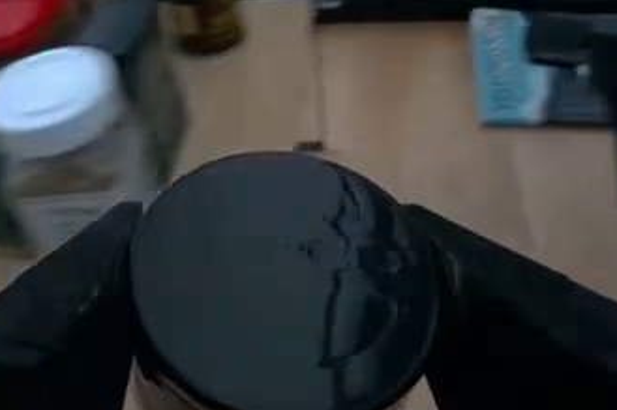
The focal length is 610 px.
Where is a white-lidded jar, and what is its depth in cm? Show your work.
Position in the image: (53, 115)
Opposite edges: (0, 170), (134, 116)
Span in the image = sqrt((134 - 0)^2 + (170 - 116)^2) = 144 px
Physical span: about 4.9 cm
Depth = focal length * physical span / span in the image = 610 * 4.9 / 144 = 20.8 cm
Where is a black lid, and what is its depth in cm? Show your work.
Position in the image: (285, 285)
Opposite edges: (134, 291), (436, 291)
Span in the image = 436 - 134 = 302 px
Physical span: about 4.1 cm
Depth = focal length * physical span / span in the image = 610 * 4.1 / 302 = 8.3 cm
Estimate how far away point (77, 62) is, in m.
0.21
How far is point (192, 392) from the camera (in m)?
0.07
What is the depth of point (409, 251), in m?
0.09
